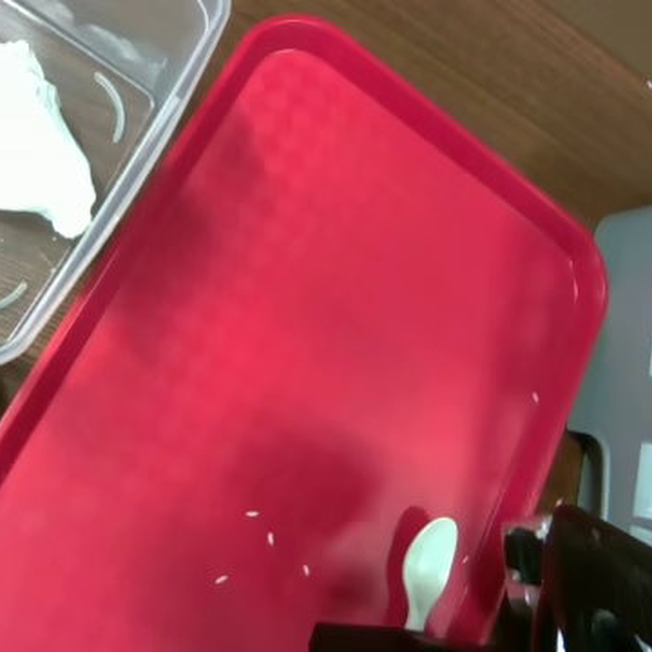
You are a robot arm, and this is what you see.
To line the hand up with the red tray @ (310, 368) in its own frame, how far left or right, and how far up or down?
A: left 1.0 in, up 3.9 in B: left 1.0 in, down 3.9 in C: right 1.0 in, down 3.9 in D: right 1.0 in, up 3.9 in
C

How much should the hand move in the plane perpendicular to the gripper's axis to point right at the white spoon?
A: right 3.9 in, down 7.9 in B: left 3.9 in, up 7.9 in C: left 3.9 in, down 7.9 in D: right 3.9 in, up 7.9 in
A

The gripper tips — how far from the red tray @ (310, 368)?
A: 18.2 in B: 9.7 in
B

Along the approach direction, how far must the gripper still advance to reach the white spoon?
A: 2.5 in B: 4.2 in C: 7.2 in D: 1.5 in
C

